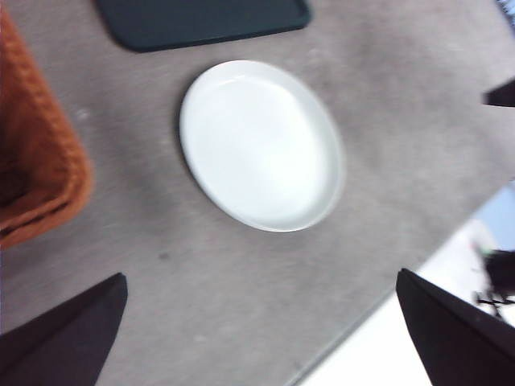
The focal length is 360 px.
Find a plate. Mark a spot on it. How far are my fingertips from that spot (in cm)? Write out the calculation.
Where the fingertips would meet: pixel (266, 281), depth ≈ 12.3 cm
Plate: pixel (261, 144), depth ≈ 39.0 cm
Ahead = object depth - fingertip depth = 39.0 - 12.3 = 26.7 cm
Right of the fingertips ≈ -0.3 cm
Down from the fingertips ≈ -8.2 cm
Total distance = √(ahead² + right² + down²) = √(26.7² + (-0.3)² + (-8.2)²) = 27.9 cm
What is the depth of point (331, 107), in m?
0.46
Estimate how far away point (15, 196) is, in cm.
25.9
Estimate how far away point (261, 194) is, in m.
0.37
